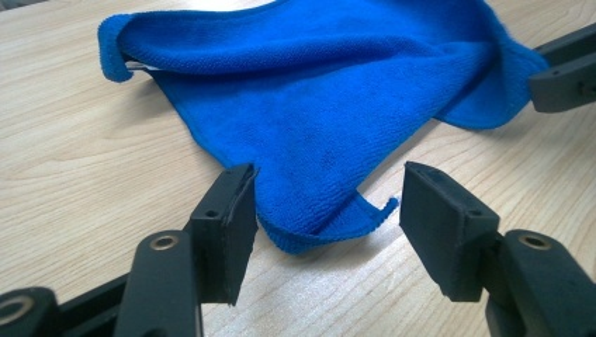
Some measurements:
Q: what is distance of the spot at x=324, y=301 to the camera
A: About 5.2 inches.
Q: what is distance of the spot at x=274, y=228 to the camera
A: About 5.3 inches.
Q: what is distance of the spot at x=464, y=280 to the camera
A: About 2.9 inches.
